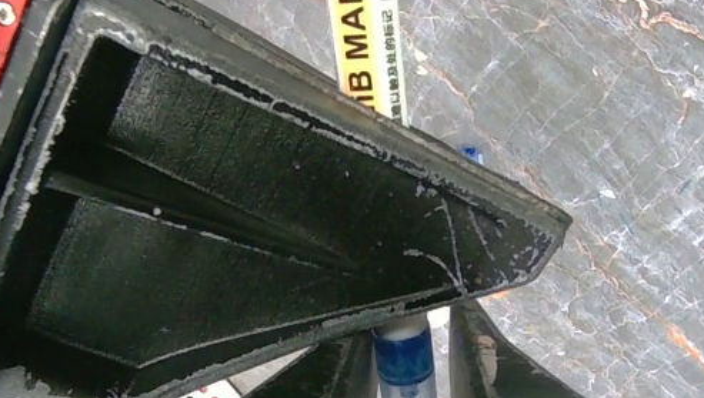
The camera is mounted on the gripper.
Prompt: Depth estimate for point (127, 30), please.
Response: 8.0 centimetres.

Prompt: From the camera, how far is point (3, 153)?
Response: 7.9 centimetres.

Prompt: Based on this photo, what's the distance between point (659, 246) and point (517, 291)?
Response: 8.2 centimetres.

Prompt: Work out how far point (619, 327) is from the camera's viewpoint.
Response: 31.0 centimetres.

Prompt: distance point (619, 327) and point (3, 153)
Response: 30.4 centimetres.

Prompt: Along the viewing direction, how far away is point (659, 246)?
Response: 27.8 centimetres.

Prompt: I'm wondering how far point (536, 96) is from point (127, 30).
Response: 22.8 centimetres.

